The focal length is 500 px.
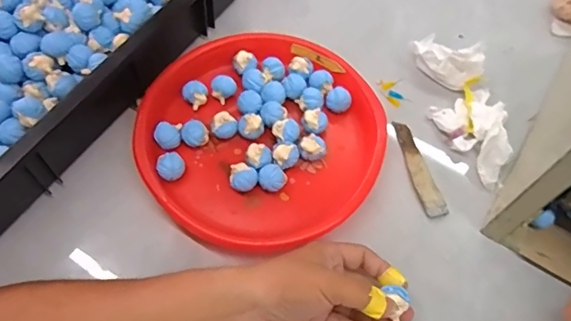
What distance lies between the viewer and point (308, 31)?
0.62 meters

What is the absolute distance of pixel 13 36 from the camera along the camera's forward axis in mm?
491

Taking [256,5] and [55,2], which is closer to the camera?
[55,2]

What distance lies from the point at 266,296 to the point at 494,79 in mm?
394

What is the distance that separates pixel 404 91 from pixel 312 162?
0.15 metres

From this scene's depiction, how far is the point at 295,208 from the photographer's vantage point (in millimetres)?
502

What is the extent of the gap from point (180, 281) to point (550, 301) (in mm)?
335

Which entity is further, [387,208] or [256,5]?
[256,5]

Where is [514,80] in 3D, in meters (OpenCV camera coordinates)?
(0.275, -0.095, 0.594)

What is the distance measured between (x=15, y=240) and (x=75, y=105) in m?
0.15

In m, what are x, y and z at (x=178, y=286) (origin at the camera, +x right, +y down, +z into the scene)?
(-0.085, 0.100, 0.392)

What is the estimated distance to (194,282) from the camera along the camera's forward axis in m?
0.39

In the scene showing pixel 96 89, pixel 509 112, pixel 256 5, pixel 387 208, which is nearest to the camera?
pixel 96 89

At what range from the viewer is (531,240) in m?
0.49

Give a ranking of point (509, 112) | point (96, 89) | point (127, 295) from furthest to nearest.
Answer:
point (509, 112) → point (96, 89) → point (127, 295)

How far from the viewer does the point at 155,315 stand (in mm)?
384

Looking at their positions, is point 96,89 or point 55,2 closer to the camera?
point 96,89

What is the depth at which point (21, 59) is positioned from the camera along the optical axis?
48.4cm

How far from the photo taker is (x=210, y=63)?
1.864ft

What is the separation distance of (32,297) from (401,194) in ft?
1.15

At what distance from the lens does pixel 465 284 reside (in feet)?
1.54

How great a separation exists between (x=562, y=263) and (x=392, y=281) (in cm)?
17.8

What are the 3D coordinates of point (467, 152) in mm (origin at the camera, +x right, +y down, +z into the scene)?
(196, -9, 534)
